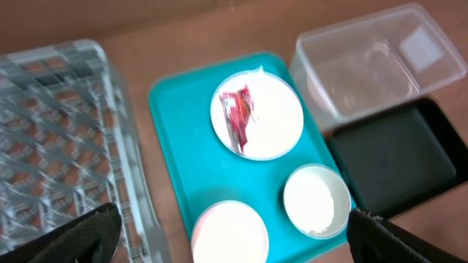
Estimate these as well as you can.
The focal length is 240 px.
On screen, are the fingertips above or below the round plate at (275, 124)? The fingertips appear below the round plate at (275, 124) in the image.
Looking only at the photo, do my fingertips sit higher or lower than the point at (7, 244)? The fingertips are higher in the photo.
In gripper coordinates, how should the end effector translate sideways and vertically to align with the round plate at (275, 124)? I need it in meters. Shift 0.081 m to the right and 0.126 m down.
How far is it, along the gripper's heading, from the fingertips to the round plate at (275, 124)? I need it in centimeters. That'd be 36.9 cm.
